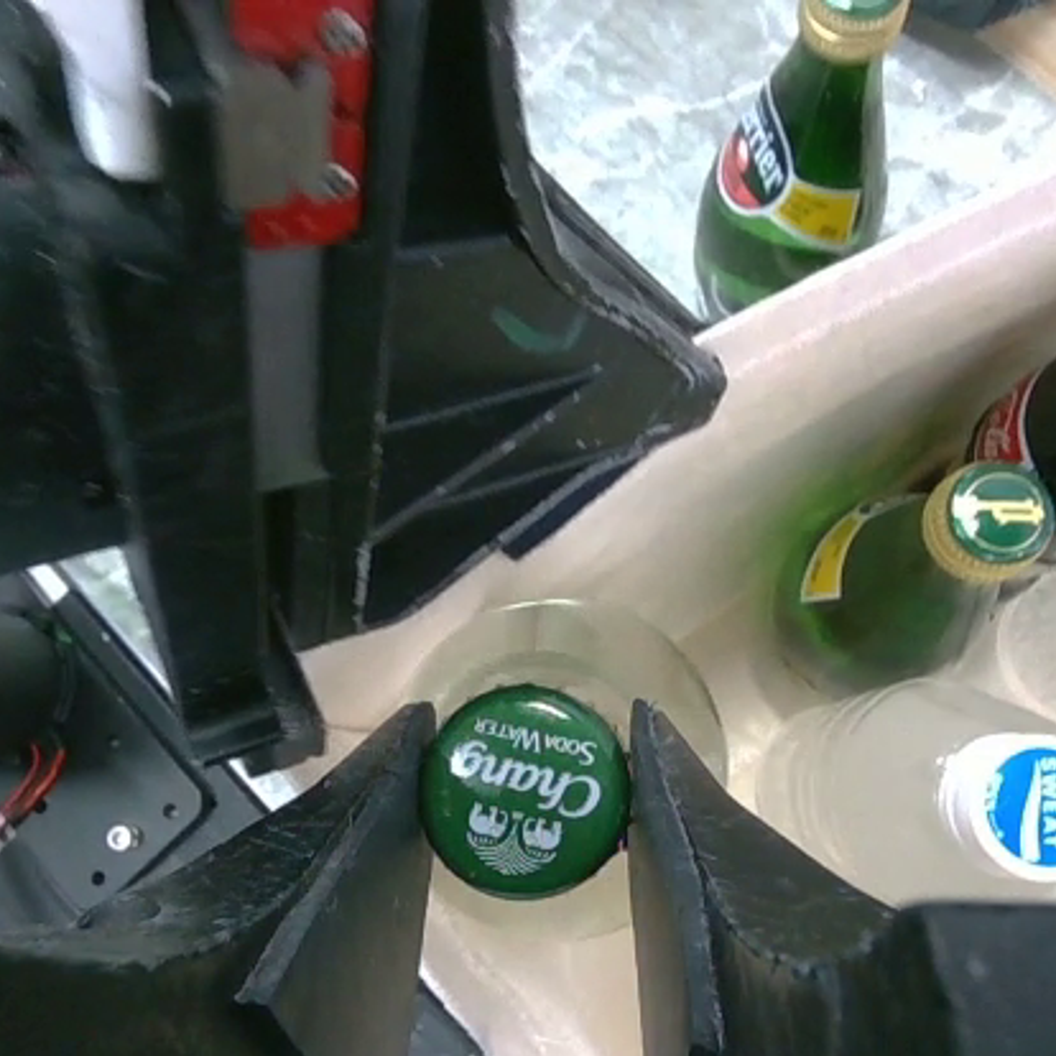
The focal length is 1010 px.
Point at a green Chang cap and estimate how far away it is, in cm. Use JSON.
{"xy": [990, 521], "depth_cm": 23.4}
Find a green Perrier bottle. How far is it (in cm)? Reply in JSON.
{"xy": [792, 202], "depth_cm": 32.6}
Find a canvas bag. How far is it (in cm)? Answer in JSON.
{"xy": [865, 371], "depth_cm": 21.2}
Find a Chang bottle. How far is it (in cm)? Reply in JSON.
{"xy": [531, 689], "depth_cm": 11.9}
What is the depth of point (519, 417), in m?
0.142
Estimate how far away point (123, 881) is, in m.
0.414
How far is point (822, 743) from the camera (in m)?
0.293
